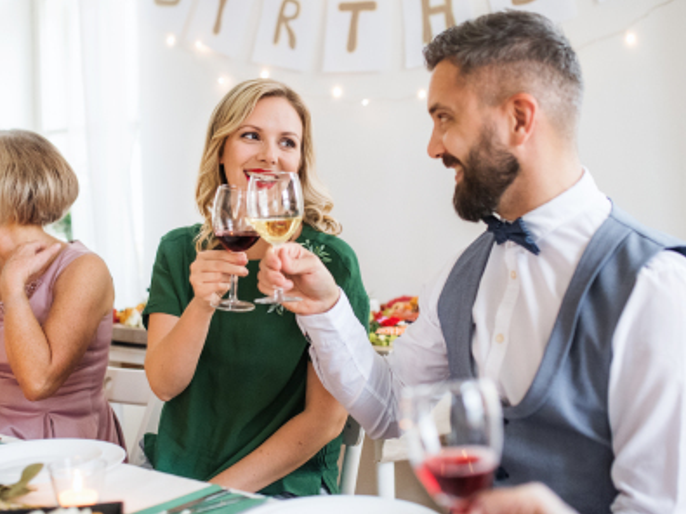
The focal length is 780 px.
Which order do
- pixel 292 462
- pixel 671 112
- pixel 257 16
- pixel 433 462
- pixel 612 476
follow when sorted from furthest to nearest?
pixel 257 16 > pixel 671 112 > pixel 292 462 > pixel 612 476 > pixel 433 462

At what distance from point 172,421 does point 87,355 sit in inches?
12.6

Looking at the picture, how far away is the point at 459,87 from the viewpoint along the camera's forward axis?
129 centimetres

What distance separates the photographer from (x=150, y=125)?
4.14 metres

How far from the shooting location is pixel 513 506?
2.04 feet

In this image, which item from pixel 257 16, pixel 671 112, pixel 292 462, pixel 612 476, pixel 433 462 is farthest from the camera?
pixel 257 16

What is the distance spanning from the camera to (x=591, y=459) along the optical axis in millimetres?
1155

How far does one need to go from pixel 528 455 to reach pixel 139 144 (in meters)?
3.43

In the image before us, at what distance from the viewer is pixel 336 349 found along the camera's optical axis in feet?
4.71

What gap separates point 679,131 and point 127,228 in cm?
261

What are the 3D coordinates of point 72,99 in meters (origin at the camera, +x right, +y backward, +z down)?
(-1.64, -4.61, -0.95)

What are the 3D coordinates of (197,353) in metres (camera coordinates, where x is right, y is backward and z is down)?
(-0.31, -1.63, 0.20)

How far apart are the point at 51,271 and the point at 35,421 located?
373 mm

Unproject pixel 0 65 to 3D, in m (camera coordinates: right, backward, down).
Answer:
(-2.05, -4.55, -1.15)

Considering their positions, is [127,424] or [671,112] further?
[127,424]

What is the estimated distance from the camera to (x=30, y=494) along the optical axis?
108 centimetres

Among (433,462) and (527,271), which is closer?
(433,462)

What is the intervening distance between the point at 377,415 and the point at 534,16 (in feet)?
2.55

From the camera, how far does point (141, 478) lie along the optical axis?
1.17 metres

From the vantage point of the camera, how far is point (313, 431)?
1.65 m

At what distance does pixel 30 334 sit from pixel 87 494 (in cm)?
87

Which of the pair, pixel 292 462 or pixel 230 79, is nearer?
pixel 292 462

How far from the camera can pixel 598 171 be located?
2.91 m
